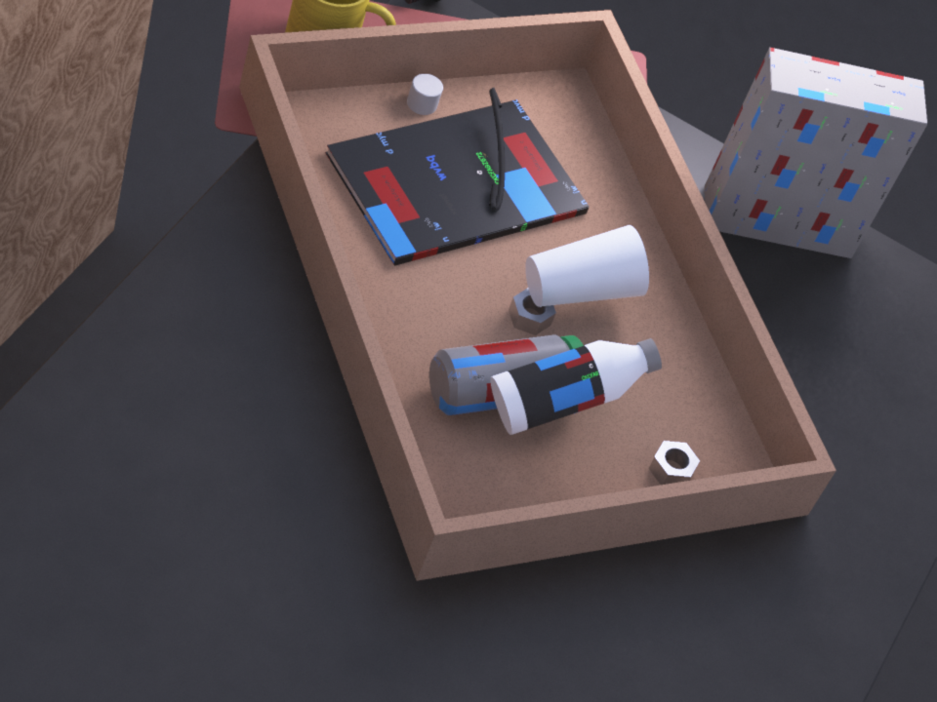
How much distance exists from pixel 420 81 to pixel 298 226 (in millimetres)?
243

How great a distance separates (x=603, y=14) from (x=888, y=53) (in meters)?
1.395

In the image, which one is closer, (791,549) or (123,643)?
(123,643)

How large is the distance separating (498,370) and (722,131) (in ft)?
4.857

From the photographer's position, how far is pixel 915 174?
3.522 meters

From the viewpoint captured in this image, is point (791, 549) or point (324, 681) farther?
point (791, 549)

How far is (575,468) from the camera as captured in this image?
2116 millimetres

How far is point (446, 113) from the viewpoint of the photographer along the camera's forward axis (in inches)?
92.94

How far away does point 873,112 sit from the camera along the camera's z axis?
2.208m

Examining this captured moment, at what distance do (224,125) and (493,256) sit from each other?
303 mm

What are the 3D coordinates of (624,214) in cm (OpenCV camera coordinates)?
(16.0, -14.0, 233.1)

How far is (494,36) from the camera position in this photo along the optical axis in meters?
2.362

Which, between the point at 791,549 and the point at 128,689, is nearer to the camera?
the point at 128,689

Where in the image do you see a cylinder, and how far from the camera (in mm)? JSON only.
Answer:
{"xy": [425, 94], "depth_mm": 2329}

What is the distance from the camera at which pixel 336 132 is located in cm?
230.8

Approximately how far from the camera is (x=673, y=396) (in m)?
2.198

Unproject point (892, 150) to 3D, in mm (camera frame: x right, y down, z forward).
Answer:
(421, -199, 2247)

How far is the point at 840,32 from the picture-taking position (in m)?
3.687
